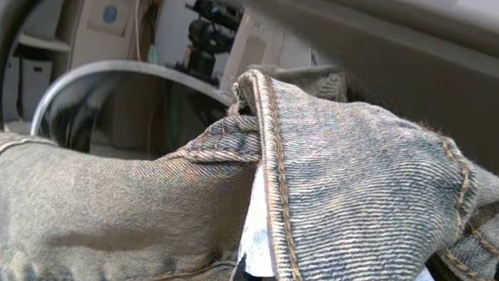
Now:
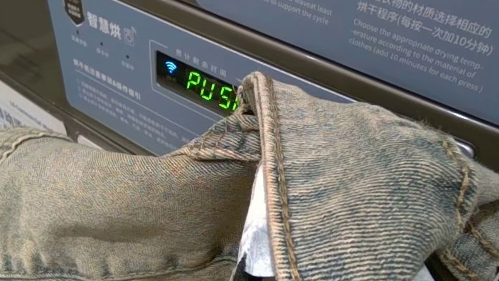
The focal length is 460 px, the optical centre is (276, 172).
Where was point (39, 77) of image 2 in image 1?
out of view
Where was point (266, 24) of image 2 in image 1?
out of view
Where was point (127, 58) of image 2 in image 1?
out of view
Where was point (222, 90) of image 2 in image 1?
out of view
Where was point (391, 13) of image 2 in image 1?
out of view
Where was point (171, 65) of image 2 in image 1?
out of view
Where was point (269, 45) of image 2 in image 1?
out of view
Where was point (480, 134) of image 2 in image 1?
out of view
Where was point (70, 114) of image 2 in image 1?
out of view
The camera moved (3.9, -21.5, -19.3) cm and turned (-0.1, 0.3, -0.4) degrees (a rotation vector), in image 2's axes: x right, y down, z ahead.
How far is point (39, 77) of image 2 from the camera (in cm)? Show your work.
Match in image 1: out of view, so can't triangulate
Depth by eye ≈ 35.5 cm
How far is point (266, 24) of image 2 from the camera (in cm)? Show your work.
Match in image 1: out of view, so can't triangulate
Depth by eye ≈ 21.9 cm
